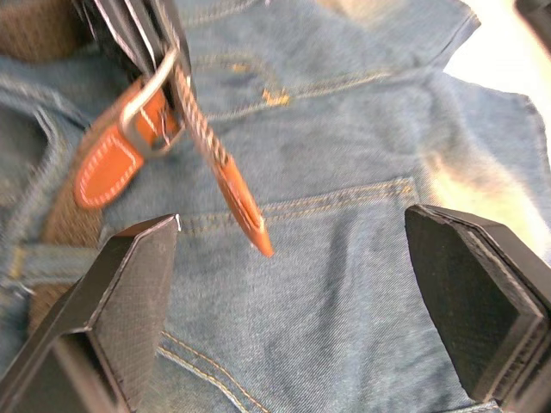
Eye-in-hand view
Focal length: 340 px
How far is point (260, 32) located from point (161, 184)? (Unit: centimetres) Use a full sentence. The Euclidean distance from point (260, 32) to point (161, 184) measures 14.8 cm.
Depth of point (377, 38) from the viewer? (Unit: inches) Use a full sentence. The camera is separated from point (377, 38) by 12.2 in.
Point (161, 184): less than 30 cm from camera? yes
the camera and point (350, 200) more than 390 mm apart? no
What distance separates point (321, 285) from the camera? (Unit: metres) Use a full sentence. Point (321, 285) has a depth from the camera of 0.211 m.
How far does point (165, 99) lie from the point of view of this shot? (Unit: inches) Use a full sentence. The distance between the lens and point (165, 99) is 5.8 in.
